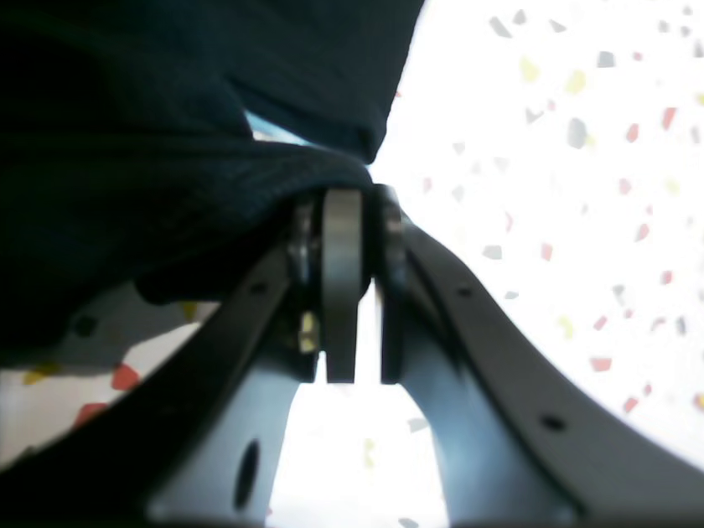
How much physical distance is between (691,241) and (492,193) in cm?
11.8

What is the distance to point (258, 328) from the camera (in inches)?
2.96

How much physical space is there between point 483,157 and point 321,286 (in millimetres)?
121

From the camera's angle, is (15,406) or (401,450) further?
(401,450)

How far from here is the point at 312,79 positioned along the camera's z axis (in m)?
0.15

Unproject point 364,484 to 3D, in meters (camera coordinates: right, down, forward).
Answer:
(0.005, 0.084, 0.176)

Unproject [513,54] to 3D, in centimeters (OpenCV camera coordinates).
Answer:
(6.9, -8.9, 19.3)

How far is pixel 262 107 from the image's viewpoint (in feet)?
0.50

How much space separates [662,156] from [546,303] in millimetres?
98

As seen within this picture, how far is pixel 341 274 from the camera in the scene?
95 mm

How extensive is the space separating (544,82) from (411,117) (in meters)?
0.07

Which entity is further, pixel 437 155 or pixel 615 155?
pixel 615 155

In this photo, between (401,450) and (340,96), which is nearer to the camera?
(340,96)

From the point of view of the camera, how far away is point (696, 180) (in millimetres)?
226

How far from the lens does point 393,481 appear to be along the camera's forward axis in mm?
179

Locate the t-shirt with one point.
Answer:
(72, 122)

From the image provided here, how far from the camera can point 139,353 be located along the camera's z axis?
5.97 inches

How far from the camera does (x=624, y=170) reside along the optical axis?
21.2cm
